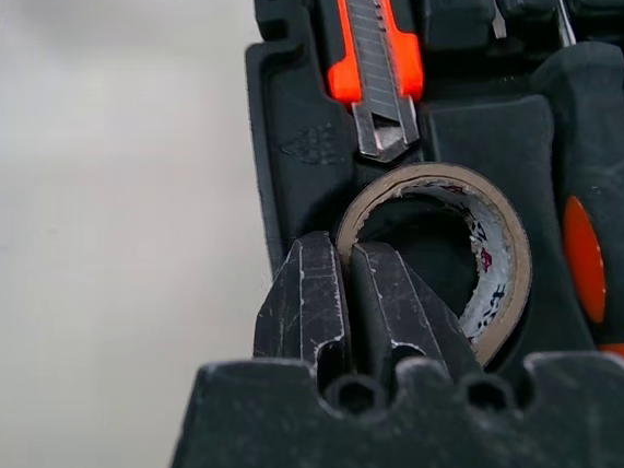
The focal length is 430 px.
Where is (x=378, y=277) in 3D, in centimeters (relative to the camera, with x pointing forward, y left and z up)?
(8.1, -1.3, -0.8)

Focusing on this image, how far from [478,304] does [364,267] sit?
4.4 cm

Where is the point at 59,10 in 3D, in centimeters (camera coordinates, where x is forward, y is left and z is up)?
(17.4, 10.4, 9.2)

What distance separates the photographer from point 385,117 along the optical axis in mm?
127

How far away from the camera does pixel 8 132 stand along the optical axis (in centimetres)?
15.8

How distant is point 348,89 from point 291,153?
0.091ft

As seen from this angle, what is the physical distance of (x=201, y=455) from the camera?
0.156 ft

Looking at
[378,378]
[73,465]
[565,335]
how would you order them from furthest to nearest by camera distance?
[73,465] → [565,335] → [378,378]

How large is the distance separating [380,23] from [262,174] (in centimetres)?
6.5

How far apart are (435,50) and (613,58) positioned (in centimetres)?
5.1

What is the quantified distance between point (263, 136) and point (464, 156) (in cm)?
5.6

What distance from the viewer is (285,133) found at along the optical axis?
124 millimetres

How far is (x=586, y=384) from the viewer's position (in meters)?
0.057

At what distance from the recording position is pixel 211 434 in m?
0.050

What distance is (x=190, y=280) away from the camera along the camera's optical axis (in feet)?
0.451

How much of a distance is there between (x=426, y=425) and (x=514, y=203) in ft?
0.258

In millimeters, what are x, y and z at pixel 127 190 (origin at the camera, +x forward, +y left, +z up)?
(148, 64, 15)

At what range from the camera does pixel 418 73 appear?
0.131 meters

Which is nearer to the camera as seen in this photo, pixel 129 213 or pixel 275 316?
pixel 275 316

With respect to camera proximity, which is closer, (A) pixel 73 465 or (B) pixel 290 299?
(B) pixel 290 299

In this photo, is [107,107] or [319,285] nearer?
[319,285]

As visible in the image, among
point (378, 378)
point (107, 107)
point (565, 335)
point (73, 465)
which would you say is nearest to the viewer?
point (378, 378)

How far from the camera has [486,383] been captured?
62mm
